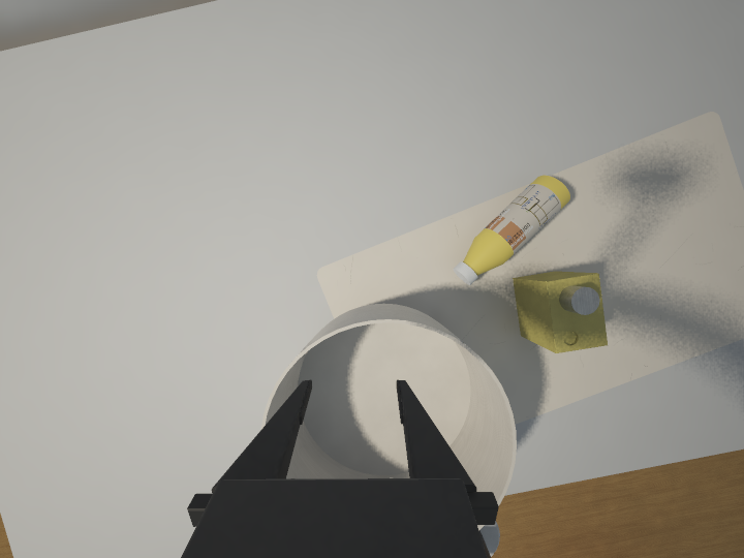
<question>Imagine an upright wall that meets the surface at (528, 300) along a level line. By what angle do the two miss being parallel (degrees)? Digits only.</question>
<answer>0</answer>
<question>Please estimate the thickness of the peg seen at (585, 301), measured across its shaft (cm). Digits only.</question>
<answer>2.9</answer>
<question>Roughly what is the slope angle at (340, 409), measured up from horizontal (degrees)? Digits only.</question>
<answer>0</answer>
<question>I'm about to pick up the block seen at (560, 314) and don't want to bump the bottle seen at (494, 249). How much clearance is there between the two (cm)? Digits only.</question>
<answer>3.2</answer>
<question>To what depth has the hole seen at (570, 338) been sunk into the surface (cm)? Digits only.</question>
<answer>0.4</answer>
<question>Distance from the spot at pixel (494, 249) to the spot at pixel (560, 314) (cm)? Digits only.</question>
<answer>10.1</answer>
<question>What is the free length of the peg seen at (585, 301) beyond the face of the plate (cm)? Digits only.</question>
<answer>2.0</answer>
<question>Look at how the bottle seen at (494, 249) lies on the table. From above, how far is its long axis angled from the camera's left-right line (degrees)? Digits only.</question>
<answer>44</answer>
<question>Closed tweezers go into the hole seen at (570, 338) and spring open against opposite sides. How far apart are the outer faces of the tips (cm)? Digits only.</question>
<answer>1.7</answer>
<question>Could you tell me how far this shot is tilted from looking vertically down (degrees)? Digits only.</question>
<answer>3</answer>
